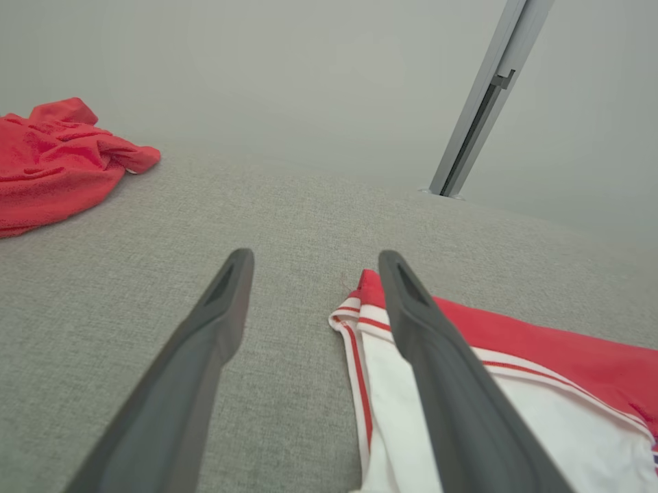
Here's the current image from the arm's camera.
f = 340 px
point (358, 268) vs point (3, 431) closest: Point (3, 431).
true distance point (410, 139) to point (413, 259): 17.9 in.
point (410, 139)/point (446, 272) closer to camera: Point (446, 272).
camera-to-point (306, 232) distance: 11.6 in.
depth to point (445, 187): 29.5 in.
